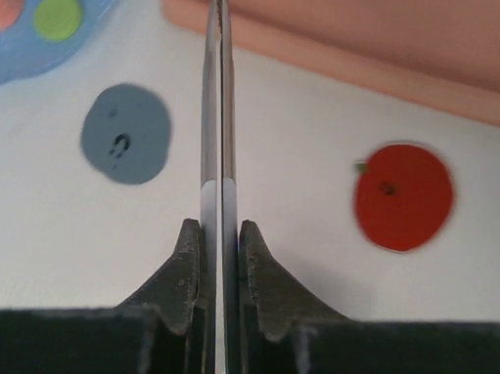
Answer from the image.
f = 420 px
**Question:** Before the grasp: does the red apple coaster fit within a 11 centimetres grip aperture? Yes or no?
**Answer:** Yes

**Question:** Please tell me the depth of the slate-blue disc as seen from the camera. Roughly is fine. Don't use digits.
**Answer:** Thirty-seven centimetres

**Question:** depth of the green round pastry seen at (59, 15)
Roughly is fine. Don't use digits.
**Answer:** Thirty-eight centimetres

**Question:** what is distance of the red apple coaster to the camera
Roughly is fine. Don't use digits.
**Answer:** Thirty-three centimetres

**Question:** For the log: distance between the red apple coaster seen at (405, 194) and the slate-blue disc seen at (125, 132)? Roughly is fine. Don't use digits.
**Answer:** Twenty-four centimetres

